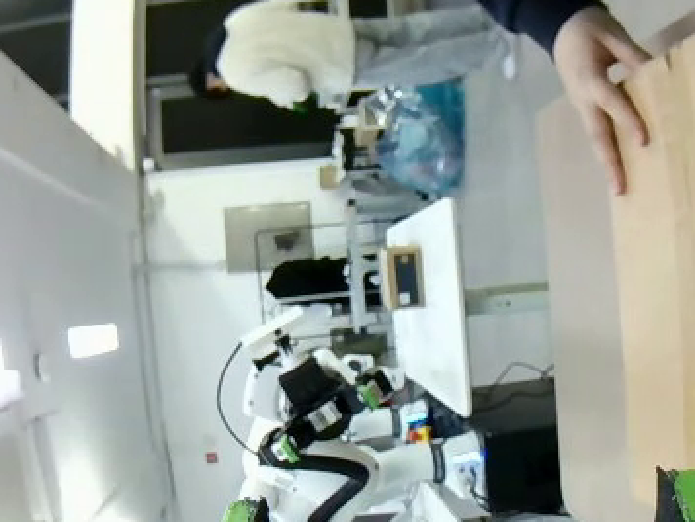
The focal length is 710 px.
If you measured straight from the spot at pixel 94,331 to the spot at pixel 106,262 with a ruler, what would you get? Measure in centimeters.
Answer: 55.9 centimeters
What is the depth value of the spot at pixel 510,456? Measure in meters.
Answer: 1.848 meters
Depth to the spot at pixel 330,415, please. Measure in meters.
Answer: 0.738 meters
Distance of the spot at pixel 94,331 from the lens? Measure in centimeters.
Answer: 415.5 centimeters
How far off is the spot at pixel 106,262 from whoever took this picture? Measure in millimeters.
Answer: 4535 millimeters
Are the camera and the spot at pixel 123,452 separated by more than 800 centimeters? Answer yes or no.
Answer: no
